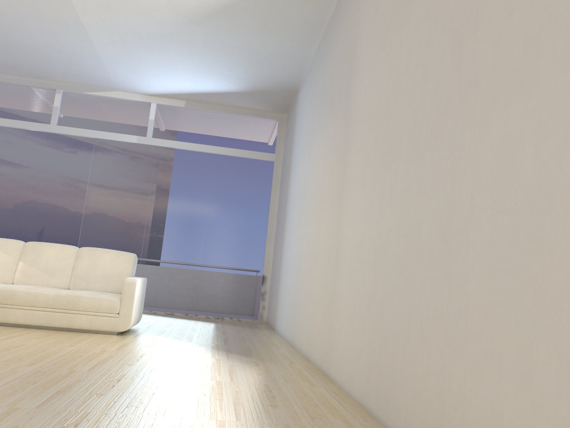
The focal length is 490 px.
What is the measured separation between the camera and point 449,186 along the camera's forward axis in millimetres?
2048

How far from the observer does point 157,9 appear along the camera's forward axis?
560 centimetres

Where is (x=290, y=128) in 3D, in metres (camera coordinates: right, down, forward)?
(0.08, -1.37, 7.90)

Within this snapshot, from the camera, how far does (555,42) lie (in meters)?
1.46

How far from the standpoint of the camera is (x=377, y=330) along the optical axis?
2.72 meters

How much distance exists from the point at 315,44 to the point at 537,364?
209 inches

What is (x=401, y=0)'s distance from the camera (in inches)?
117

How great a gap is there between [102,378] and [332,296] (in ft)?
5.76

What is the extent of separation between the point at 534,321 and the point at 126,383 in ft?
7.35

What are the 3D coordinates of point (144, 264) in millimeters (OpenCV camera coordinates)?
(-2282, 827, 8015)

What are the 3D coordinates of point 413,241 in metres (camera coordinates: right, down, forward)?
(0.62, 0.13, 2.36)

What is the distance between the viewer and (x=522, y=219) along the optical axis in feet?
5.01

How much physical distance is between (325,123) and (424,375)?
3267 mm

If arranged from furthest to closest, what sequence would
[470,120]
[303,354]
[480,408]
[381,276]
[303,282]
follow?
[303,282], [303,354], [381,276], [470,120], [480,408]

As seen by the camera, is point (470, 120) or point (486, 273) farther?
point (470, 120)

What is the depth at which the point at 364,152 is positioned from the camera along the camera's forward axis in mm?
3403

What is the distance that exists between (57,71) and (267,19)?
3938 millimetres

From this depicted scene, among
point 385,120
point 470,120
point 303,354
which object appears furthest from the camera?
point 303,354

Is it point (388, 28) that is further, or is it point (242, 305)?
point (242, 305)

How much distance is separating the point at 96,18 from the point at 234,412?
5227 millimetres

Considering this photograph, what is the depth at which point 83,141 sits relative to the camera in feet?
44.4

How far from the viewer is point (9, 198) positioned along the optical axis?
12108 mm

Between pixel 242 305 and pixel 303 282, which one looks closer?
pixel 303 282
